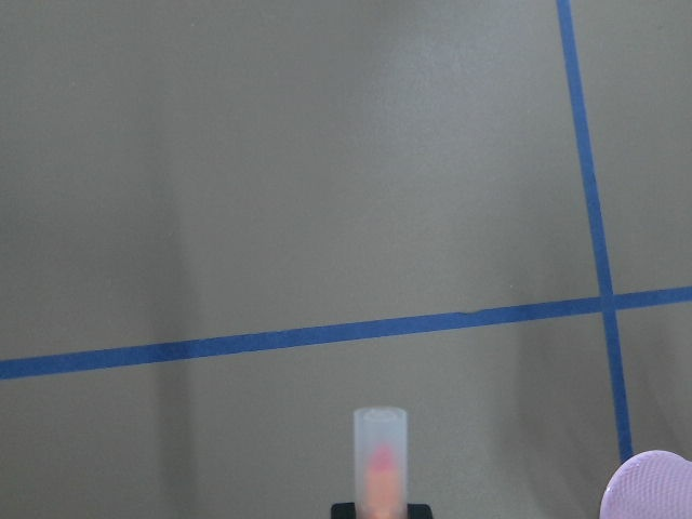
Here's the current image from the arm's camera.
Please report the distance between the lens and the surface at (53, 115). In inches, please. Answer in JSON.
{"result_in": 11.0}
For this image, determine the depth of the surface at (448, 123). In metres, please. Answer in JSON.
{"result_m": 0.319}
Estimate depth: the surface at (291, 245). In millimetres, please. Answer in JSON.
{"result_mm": 296}
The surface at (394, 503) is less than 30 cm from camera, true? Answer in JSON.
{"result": true}
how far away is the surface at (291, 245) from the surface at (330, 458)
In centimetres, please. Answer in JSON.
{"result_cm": 12.6}
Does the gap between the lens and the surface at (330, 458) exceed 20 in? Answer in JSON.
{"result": false}
